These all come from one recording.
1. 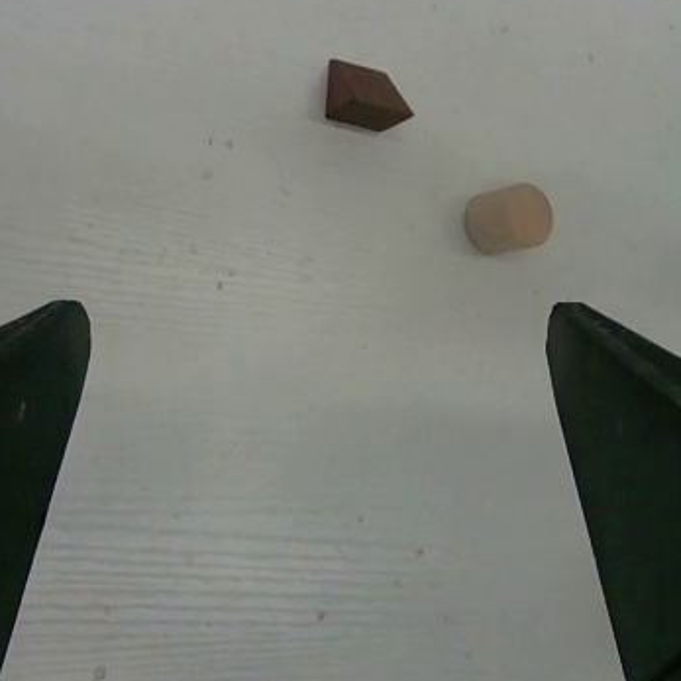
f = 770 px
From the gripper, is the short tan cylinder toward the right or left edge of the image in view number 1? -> right
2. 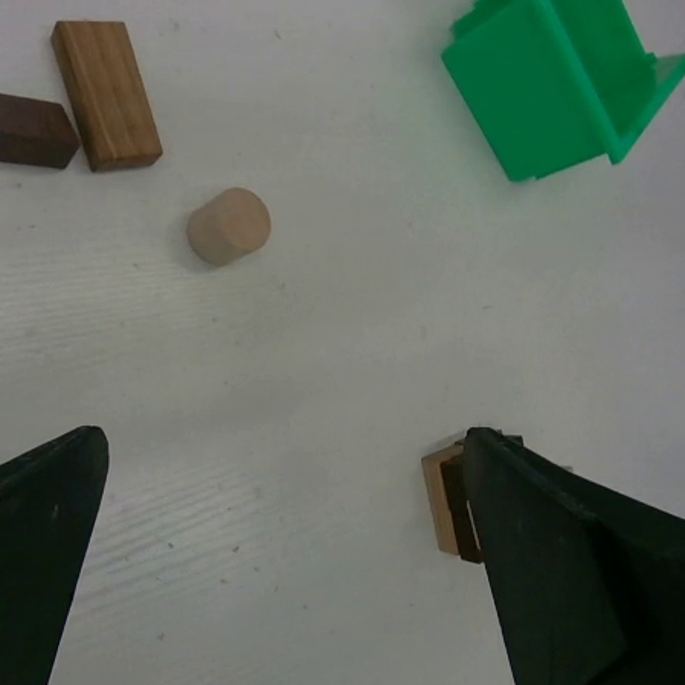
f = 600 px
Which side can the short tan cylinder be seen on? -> left
